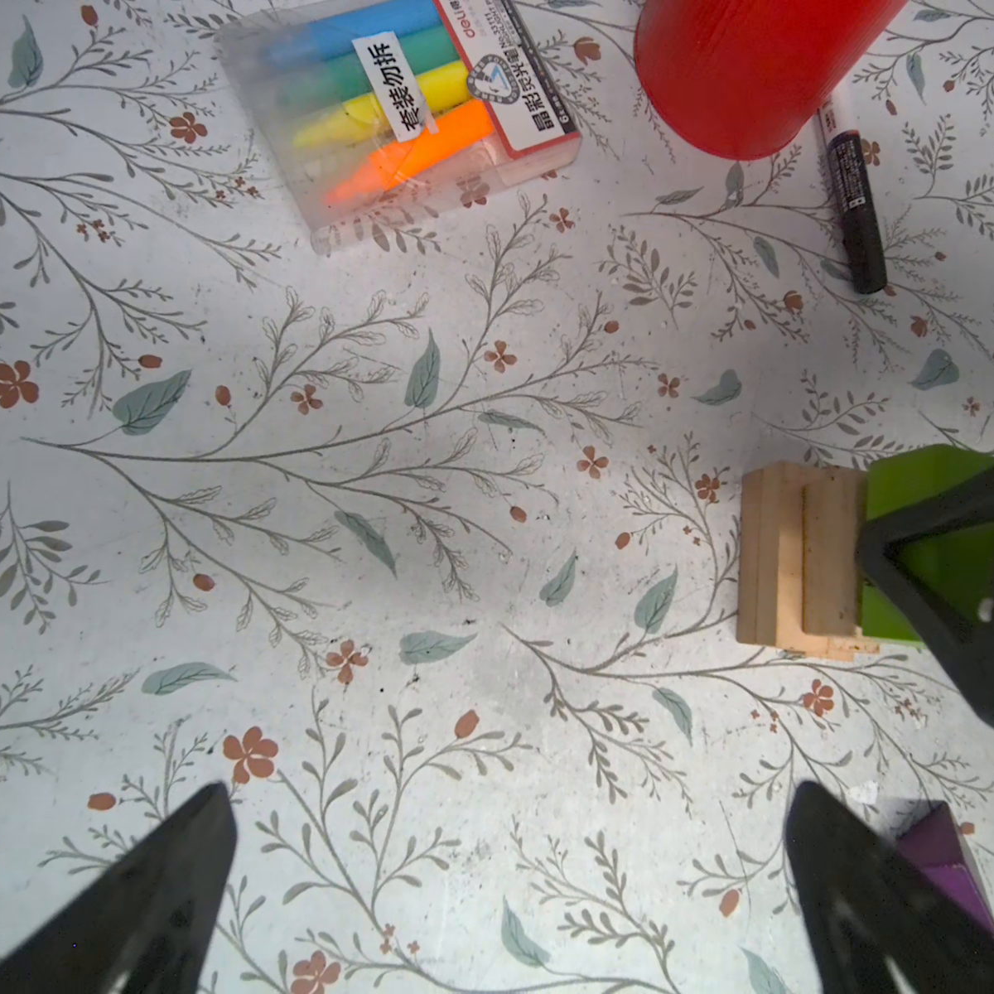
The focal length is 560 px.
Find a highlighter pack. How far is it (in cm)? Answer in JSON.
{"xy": [401, 98], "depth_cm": 25.0}
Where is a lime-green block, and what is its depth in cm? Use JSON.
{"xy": [952, 561], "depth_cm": 17.2}
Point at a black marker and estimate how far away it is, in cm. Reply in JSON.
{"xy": [848, 171], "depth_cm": 30.2}
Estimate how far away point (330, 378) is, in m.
0.24
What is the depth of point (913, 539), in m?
0.18
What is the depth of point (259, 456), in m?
0.23
